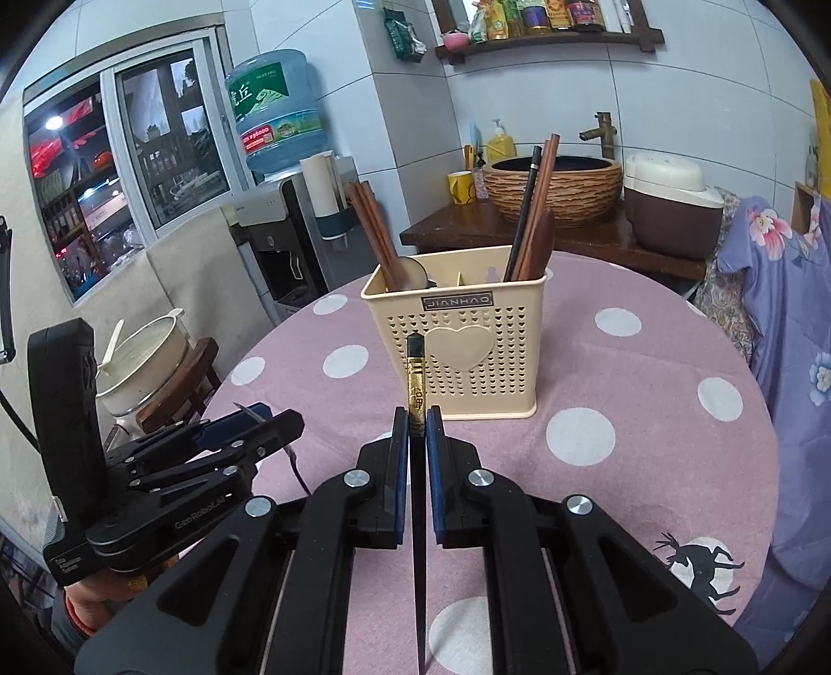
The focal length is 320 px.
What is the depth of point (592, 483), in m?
0.22
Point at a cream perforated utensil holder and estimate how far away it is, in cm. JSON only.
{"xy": [480, 326], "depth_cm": 24.3}
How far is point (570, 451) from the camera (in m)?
0.26
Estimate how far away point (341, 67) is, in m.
0.67
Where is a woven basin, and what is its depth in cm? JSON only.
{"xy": [584, 190], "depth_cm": 57.9}
